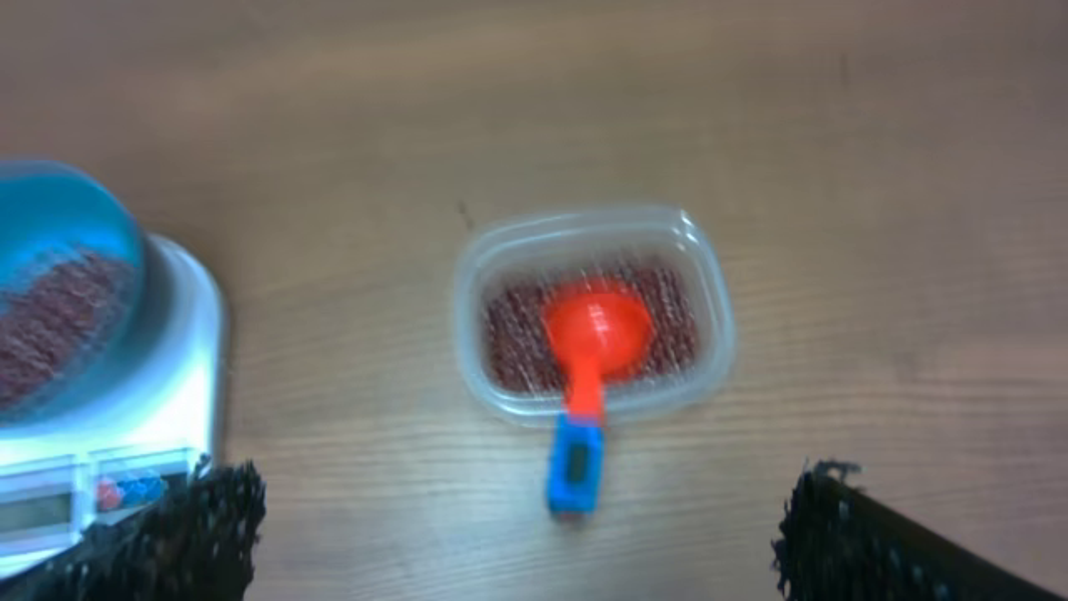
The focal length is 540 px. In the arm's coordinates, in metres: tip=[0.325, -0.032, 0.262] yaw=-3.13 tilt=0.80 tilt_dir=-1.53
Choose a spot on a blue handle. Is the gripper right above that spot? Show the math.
Blue handle: at (579, 439)
Spot straight below the gripper: (544, 505)
Error right in the picture: about 0.018 m
Error up in the picture: about 0.032 m
Picture right, in the arm's axes = (cos(yaw), sin(yaw)) = (cos(-3.13), sin(-3.13)) = (-1.000, -0.012)
Picture up, in the arm's axes = (-sin(yaw), cos(yaw)) = (0.012, -1.000)
Move = error right * picture right + error up * picture up = 0.018 * (-1.000, -0.012) + 0.032 * (0.012, -1.000) = (-0.018, -0.032) m
Target = tip + move = (0.325, -0.032) + (-0.018, -0.032) = (0.307, -0.064) m
Length of the move = sqrt((-0.018)^2 + (-0.032)^2) = 0.037 m
Lined up (within 0.02 m)? 0.037 >= 0.02, so no
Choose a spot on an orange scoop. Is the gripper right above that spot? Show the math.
Orange scoop: at (598, 323)
Spot straight below the gripper: (544, 505)
Error right in the picture: about 0.034 m
Error up in the picture: about 0.109 m
Picture right, in the arm's axes = (cos(yaw), sin(yaw)) = (cos(-3.13), sin(-3.13)) = (-1.000, -0.012)
Picture up, in the arm's axes = (-sin(yaw), cos(yaw)) = (0.012, -1.000)
Move = error right * picture right + error up * picture up = 0.034 * (-1.000, -0.012) + 0.109 * (0.012, -1.000) = (-0.033, -0.109) m
Target = tip + move = (0.325, -0.032) + (-0.033, -0.109) = (0.292, -0.141) m
Length of the move = sqrt((-0.033)^2 + (-0.109)^2) = 0.114 m
Lined up (within 0.02 m)? 0.114 >= 0.02, so no
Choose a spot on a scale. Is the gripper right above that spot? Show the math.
Scale: at (94, 458)
Spot straight below the gripper: (544, 505)
Error right in the picture: about -0.299 m
Error up in the picture: about 0.027 m
Picture right, in the arm's axes = (cos(yaw), sin(yaw)) = (cos(-3.13), sin(-3.13)) = (-1.000, -0.012)
Picture up, in the arm's axes = (-sin(yaw), cos(yaw)) = (0.012, -1.000)
Move = error right * picture right + error up * picture up = -0.299 * (-1.000, -0.012) + 0.027 * (0.012, -1.000) = (0.299, -0.023) m
Target = tip + move = (0.325, -0.032) + (0.299, -0.023) = (0.624, -0.055) m
Length of the move = sqrt(0.299^2 + (-0.023)^2) = 0.300 m
Lined up (within 0.02 m)? 0.300 >= 0.02, so no
